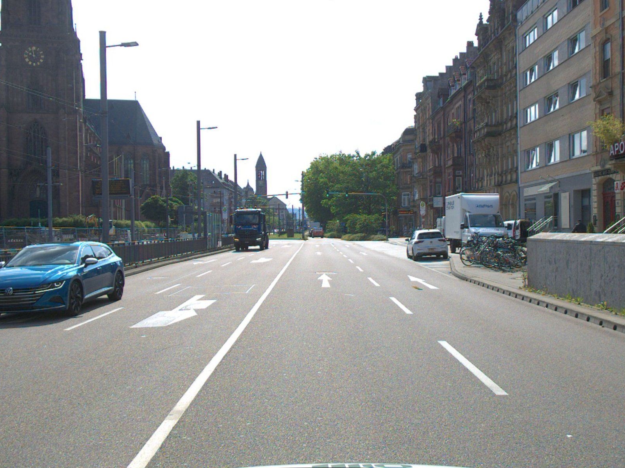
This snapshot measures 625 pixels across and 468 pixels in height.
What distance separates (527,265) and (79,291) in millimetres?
10798

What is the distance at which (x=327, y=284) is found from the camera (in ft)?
60.7

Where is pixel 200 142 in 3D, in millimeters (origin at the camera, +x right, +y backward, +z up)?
(-8038, -45396, 6230)

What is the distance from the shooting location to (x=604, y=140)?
32.9 meters

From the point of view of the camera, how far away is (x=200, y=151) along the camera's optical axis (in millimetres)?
45402

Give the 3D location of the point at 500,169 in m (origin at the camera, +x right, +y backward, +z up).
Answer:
(16.57, -55.03, 5.43)

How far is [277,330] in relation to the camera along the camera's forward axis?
10.2 metres

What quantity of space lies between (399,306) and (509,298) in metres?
3.49

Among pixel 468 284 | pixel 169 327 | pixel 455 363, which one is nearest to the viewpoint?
pixel 455 363

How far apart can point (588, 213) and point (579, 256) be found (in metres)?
26.9

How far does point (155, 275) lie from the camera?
997 inches

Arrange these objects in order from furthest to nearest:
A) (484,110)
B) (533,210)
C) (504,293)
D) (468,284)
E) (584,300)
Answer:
(484,110)
(533,210)
(468,284)
(504,293)
(584,300)

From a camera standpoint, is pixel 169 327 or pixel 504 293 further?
pixel 504 293

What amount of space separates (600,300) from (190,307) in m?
8.29

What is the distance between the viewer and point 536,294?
1474cm

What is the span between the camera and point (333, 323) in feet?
35.8

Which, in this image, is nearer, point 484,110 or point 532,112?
point 532,112

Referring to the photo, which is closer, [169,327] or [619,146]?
[169,327]

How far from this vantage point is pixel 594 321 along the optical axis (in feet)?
36.1

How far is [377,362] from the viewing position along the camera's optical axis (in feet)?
25.4

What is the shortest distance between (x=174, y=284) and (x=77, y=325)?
872 cm

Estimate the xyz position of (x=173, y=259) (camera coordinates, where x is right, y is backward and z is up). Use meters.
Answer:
(-7.52, -34.28, -1.31)

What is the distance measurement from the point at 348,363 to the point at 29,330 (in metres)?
6.64
